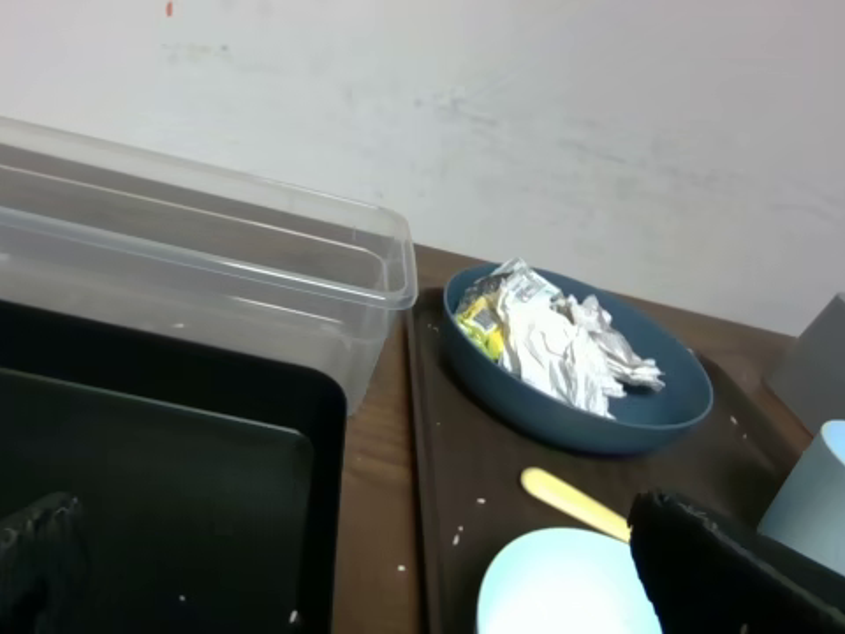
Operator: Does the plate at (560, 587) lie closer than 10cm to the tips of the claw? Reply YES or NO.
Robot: NO.
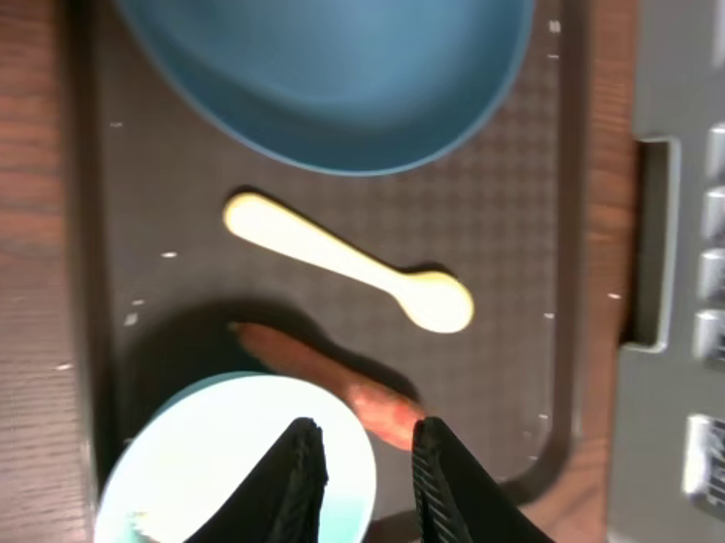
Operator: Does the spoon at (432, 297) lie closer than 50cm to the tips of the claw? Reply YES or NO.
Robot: YES.
